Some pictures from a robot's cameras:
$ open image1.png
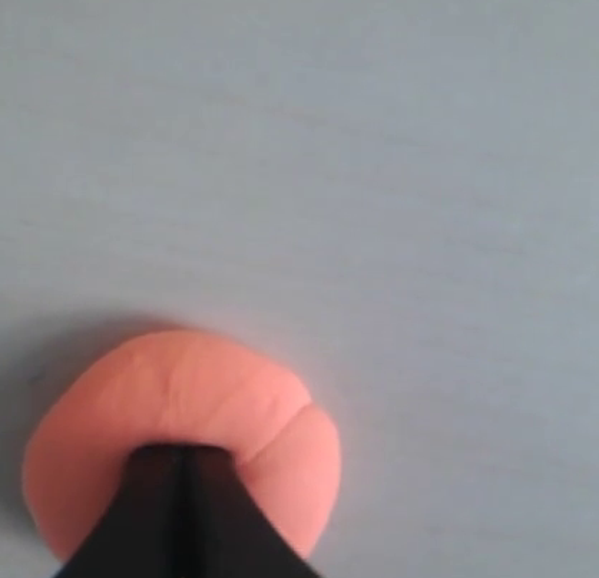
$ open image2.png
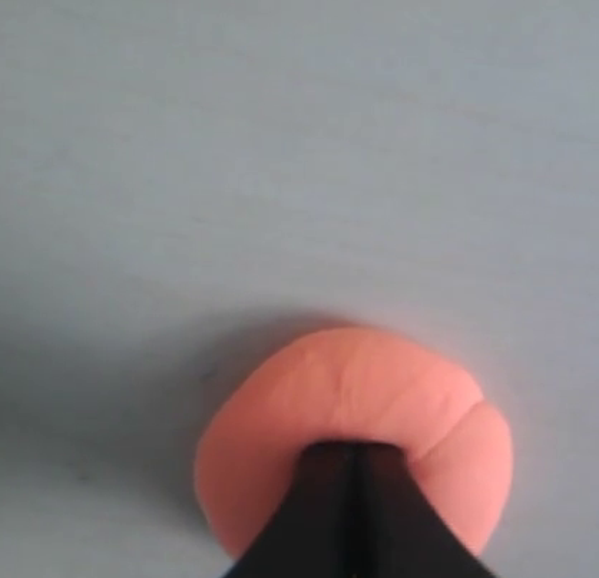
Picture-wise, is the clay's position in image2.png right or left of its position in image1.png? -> Right.
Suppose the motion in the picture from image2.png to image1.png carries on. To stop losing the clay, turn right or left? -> Left.
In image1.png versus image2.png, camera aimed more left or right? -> Right.
